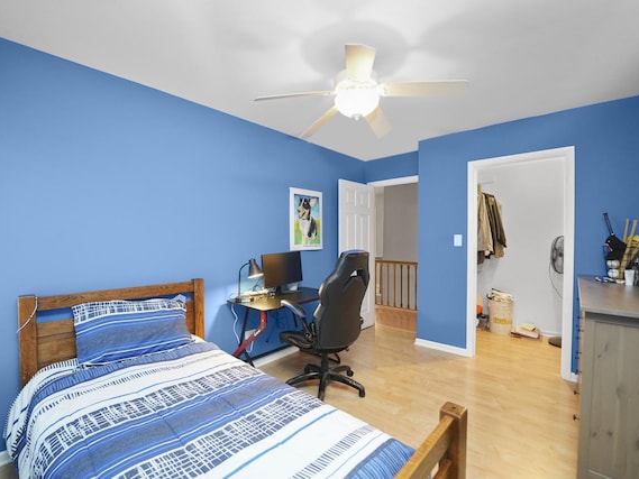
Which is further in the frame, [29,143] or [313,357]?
[313,357]

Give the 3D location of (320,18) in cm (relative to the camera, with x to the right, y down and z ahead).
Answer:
(1, -118, 152)

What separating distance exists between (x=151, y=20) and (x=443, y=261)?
11.0ft

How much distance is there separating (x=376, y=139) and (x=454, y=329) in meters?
2.42

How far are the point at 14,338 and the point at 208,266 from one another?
129cm

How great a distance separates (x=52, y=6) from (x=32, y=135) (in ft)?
2.50

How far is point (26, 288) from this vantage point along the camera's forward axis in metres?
1.78

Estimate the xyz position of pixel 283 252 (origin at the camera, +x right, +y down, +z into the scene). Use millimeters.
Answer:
(-400, 152, 3208)

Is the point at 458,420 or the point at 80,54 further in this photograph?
the point at 80,54

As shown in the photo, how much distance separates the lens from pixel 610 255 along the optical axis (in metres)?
2.34

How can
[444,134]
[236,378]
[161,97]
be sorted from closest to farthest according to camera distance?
[236,378], [161,97], [444,134]

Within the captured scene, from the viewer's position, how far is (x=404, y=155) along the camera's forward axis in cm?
397

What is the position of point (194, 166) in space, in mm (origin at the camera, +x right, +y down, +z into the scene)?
(-1111, -652, 2555)

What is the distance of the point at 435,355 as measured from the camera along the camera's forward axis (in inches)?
129

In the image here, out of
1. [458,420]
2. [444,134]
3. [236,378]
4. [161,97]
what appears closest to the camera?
[458,420]

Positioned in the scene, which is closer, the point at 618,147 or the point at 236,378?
the point at 236,378

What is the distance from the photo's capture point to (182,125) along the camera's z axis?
247 centimetres

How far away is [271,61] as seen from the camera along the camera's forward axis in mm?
1889

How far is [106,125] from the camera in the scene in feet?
6.78

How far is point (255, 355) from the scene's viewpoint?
3028 mm

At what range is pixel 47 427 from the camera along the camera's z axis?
3.92 ft

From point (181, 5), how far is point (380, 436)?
2206 millimetres

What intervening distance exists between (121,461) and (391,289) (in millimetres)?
4828
